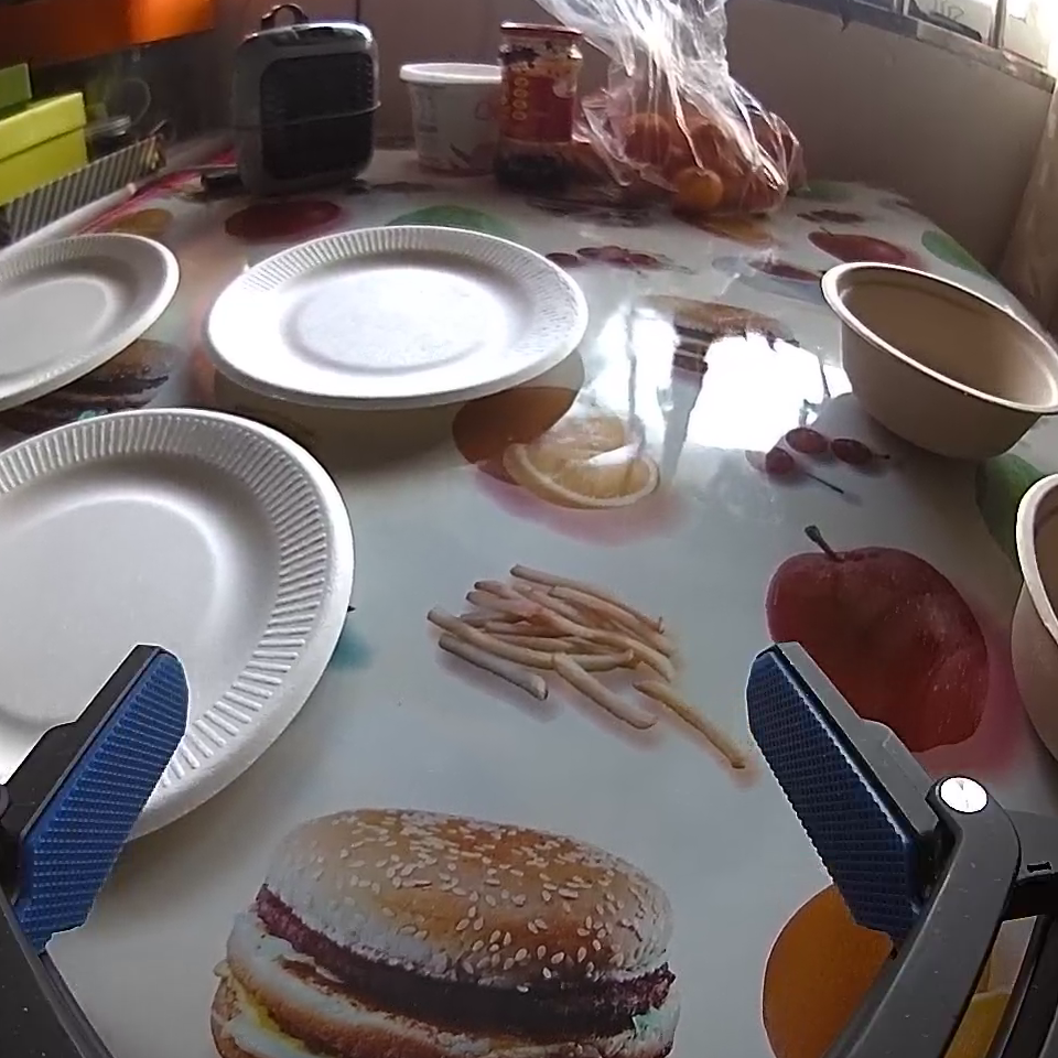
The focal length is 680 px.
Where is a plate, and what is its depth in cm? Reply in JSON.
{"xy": [412, 314], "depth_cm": 31.4}
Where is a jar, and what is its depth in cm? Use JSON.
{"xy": [541, 56], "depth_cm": 43.6}
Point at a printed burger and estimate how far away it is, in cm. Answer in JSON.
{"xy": [419, 976], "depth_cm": 10.8}
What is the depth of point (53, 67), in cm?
57.2
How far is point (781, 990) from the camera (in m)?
0.10
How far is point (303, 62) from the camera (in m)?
0.42
